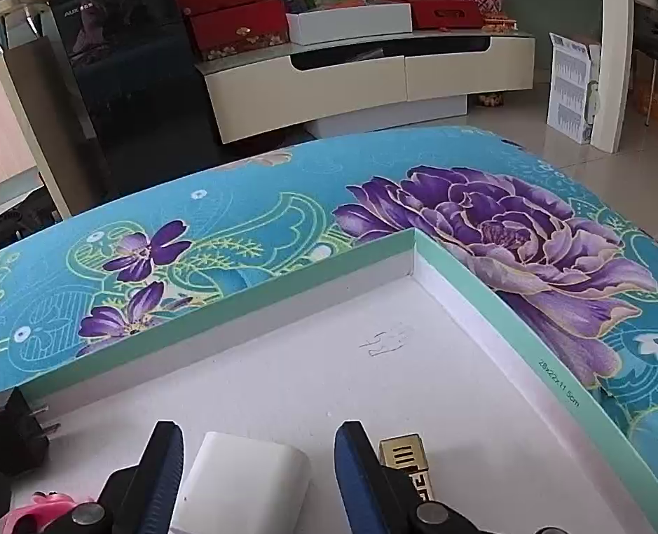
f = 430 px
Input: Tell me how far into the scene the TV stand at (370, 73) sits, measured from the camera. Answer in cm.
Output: Depth: 129.5 centimetres.
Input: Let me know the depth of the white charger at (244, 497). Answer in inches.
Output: I'd estimate 5.1 inches.
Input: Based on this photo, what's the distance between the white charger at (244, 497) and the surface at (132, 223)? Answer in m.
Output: Looks like 0.259 metres.
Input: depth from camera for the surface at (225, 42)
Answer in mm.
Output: That's 1224 millimetres.
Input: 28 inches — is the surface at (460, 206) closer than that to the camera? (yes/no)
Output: yes
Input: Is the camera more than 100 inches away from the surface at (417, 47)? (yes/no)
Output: no
